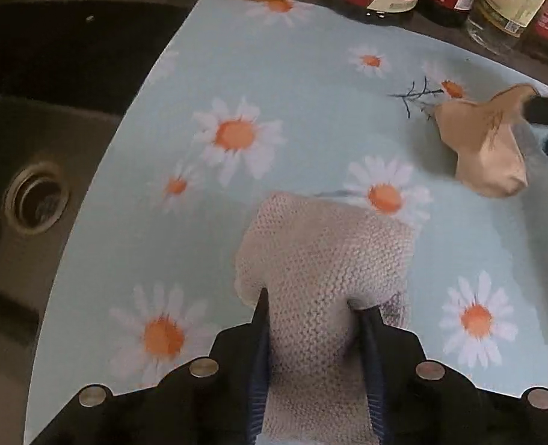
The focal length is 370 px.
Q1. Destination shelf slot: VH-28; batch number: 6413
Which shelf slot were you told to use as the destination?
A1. VH-28

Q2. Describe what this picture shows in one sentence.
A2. Dark gripper fingers are at a crumpled pale cloth on a light blue surface printed with white daisies, with a tan crumpled item and parts of some jars or bottles near the edges.

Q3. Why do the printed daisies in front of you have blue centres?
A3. They don't; their centres are orange.

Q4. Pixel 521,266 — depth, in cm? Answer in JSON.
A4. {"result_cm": 21.5}

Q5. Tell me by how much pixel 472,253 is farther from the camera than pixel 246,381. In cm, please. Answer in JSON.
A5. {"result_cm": 14.0}

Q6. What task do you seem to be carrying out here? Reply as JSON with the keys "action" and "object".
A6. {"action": "gripping", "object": "pale cloth"}

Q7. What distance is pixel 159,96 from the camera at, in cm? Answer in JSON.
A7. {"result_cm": 24.6}

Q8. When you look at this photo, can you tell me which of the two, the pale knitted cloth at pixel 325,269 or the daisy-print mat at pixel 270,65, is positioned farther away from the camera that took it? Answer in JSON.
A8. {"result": "daisy-print mat"}

